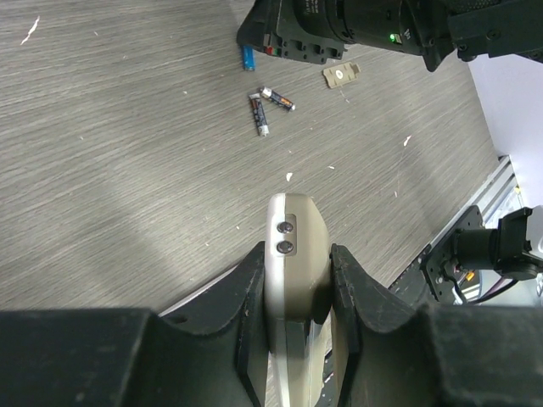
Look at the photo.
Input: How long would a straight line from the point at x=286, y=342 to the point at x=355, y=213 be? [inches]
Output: 13.8 inches
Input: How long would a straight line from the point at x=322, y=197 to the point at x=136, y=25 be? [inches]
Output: 9.6 inches
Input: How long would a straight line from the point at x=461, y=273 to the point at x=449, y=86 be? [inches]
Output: 12.8 inches
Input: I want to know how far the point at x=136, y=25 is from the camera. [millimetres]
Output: 318 millimetres
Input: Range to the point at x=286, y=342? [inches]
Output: 4.4 inches
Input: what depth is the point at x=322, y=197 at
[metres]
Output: 0.417 metres
